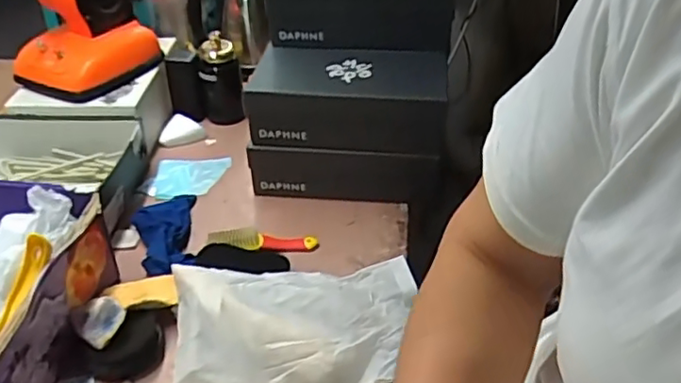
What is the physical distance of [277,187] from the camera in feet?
3.285

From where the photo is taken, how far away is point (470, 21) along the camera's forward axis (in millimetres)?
1257

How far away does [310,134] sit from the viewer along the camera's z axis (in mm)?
949

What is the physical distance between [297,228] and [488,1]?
64.9 cm

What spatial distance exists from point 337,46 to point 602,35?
2.585 ft

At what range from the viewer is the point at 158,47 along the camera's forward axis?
1.199 m

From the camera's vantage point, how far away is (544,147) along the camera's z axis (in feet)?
1.030

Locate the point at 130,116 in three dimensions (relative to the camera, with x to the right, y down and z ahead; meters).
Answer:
(-0.350, -0.125, 1.049)

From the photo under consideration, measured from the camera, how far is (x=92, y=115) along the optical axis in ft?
3.386

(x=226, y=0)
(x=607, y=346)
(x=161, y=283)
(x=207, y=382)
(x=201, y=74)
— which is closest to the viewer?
(x=607, y=346)

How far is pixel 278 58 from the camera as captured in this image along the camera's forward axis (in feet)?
3.318

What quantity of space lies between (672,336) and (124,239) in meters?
0.808

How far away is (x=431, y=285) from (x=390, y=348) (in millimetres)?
321

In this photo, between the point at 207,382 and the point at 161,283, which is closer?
the point at 207,382

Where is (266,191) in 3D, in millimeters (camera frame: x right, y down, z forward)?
(-118, -1, 1005)

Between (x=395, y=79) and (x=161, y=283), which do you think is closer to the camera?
(x=161, y=283)

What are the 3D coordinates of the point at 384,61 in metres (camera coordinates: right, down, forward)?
(0.068, -0.202, 0.979)

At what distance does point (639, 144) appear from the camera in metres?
0.249

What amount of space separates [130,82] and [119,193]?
0.880 ft

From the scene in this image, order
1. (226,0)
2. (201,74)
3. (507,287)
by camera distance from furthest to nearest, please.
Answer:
(226,0), (201,74), (507,287)

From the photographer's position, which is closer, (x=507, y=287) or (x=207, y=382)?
(x=507, y=287)

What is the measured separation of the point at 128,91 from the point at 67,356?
51.7 centimetres

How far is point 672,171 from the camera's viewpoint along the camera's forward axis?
24.3cm
